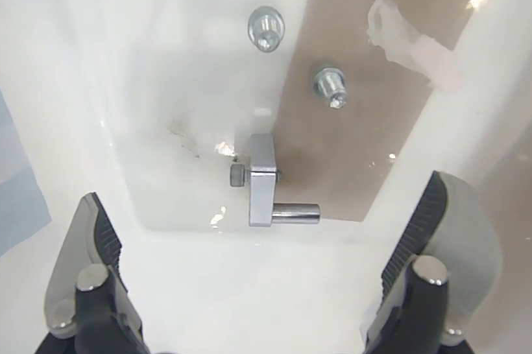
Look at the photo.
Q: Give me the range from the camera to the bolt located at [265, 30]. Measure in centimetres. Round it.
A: 11 centimetres
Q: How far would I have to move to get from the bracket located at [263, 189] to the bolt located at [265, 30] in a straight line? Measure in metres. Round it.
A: 0.06 metres
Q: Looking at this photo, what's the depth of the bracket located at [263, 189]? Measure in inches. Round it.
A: 5 inches
